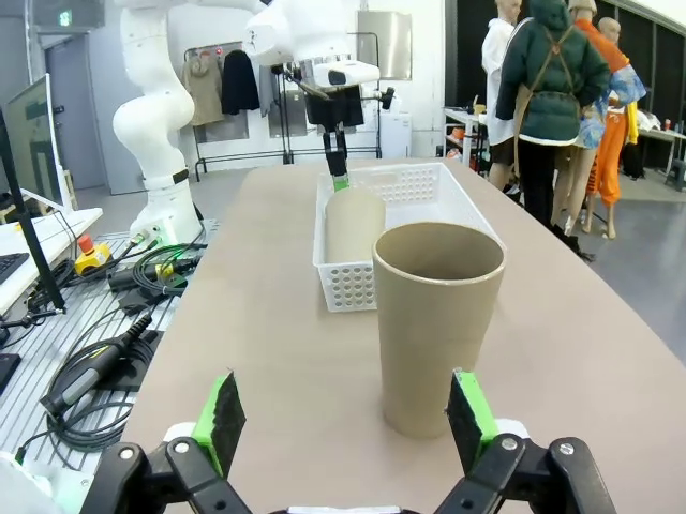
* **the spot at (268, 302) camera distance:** 47.2 cm
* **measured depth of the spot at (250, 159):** 395.1 cm
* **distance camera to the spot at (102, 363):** 50.9 cm
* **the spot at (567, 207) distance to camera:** 212.0 cm
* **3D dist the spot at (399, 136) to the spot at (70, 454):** 367.5 cm
